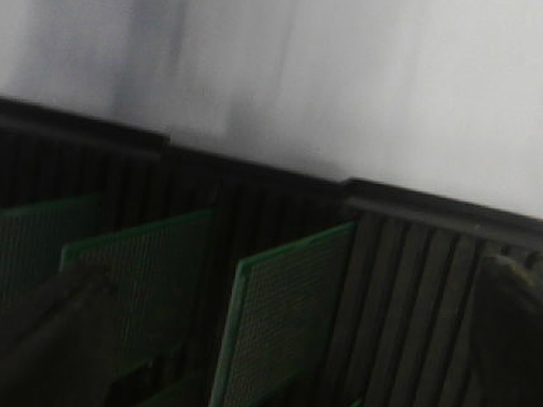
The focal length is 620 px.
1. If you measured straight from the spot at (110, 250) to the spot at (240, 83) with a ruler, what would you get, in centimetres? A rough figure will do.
11 centimetres
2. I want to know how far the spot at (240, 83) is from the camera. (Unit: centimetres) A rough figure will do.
28 centimetres
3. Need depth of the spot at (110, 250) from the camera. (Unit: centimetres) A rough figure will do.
20 centimetres
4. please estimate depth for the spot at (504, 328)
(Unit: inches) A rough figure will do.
4 inches
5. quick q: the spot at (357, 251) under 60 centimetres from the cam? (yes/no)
Yes
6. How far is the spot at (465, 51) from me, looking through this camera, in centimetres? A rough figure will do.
26 centimetres
